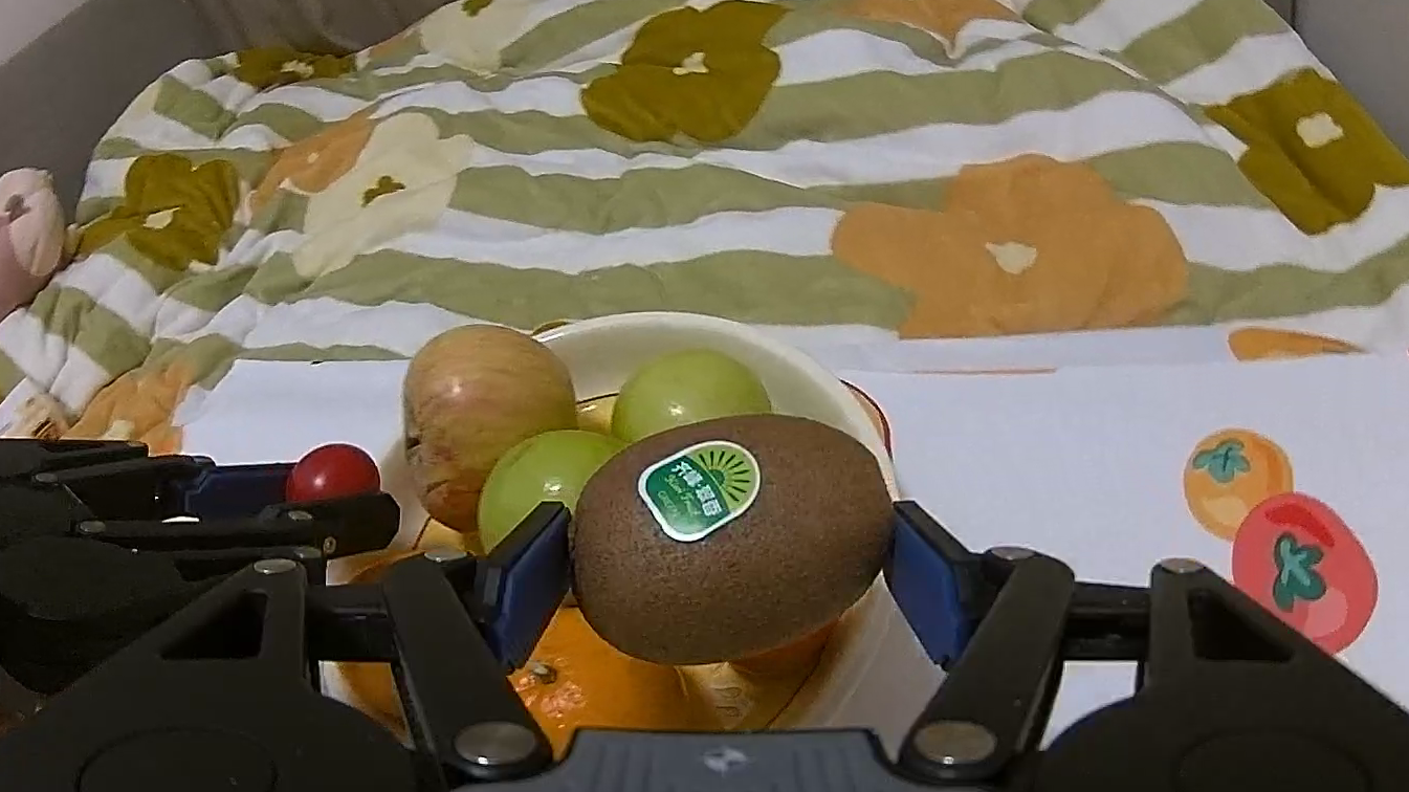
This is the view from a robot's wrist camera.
1. which one closer to camera, the flowered quilt at (x=1061, y=129) or the brown kiwi at (x=735, y=592)?
The brown kiwi.
2. will need to grip the brown kiwi at (x=735, y=592), how wide is it
A rough figure will do.
2 inches.
